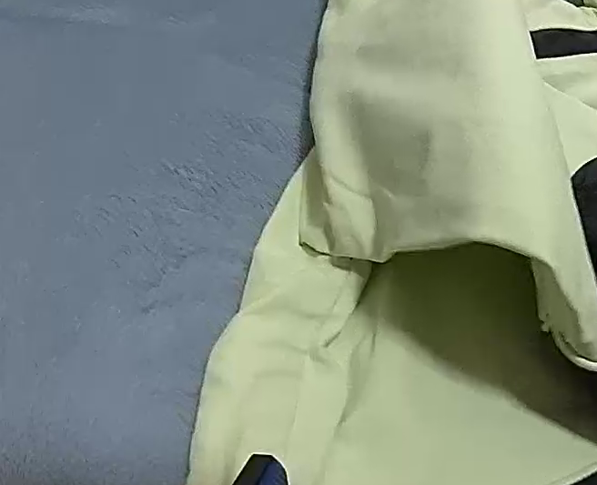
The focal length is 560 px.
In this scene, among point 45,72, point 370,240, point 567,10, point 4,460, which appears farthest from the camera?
point 567,10

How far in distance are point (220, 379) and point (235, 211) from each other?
0.067 meters

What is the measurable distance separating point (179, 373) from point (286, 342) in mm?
33

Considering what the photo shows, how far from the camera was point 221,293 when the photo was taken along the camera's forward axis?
177 millimetres

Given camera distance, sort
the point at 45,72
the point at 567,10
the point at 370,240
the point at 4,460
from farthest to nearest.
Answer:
the point at 567,10, the point at 45,72, the point at 370,240, the point at 4,460

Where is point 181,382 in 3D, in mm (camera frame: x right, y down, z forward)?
(-35, 39, 158)

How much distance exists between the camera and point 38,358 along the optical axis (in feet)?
0.501

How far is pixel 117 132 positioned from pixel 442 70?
0.399ft

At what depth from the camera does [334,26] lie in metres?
0.239

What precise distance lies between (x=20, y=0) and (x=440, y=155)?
23.8 centimetres

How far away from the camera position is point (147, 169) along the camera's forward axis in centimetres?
19.9

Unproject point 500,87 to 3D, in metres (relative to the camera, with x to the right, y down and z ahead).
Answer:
(0.062, -0.052, 0.168)

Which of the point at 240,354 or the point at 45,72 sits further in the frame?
the point at 45,72

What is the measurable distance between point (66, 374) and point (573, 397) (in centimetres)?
16.0

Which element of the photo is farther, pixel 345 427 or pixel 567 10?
pixel 567 10

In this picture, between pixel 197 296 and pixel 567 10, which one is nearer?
pixel 197 296

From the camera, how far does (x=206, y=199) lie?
0.645 ft

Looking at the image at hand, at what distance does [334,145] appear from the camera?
0.645ft

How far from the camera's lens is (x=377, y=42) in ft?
0.706

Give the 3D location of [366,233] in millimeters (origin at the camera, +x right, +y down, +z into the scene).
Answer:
(21, -3, 175)

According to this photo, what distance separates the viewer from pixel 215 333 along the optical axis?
0.169m

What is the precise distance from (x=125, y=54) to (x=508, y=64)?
0.162 m

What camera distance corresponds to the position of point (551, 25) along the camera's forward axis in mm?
302
